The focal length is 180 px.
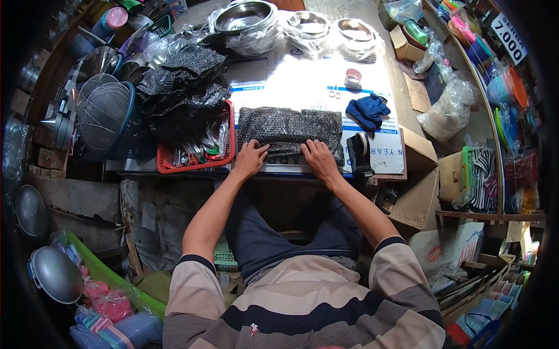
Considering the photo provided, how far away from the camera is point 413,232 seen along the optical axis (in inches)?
28.83

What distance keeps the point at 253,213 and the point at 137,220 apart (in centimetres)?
136.8

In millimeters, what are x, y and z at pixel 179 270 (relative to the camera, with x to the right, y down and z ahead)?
(-188, 192, 262)

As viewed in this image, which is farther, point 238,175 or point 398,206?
point 398,206

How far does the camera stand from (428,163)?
2.413 ft

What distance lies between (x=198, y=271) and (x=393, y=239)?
399 millimetres

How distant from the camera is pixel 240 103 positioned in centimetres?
70.3

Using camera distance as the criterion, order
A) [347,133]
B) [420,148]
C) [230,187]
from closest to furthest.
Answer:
[230,187]
[347,133]
[420,148]

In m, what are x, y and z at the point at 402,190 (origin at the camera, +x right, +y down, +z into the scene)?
(0.793, 0.131, 0.940)

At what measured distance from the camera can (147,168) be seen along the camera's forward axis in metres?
0.713

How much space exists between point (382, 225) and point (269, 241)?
330 mm

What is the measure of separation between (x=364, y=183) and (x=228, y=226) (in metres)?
0.543

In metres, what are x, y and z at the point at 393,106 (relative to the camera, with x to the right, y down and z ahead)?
(0.514, -0.281, 0.645)

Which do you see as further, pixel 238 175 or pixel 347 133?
pixel 347 133

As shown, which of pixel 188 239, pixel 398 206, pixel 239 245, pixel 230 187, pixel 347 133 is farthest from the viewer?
pixel 398 206

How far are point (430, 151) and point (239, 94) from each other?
104.0cm

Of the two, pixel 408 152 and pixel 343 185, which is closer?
pixel 343 185

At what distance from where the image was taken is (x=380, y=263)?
0.928ft

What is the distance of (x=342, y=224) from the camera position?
564 mm

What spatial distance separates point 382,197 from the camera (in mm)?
1001

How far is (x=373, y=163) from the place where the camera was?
0.626m

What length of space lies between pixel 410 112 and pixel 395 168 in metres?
0.982

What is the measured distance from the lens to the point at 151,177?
3.861ft
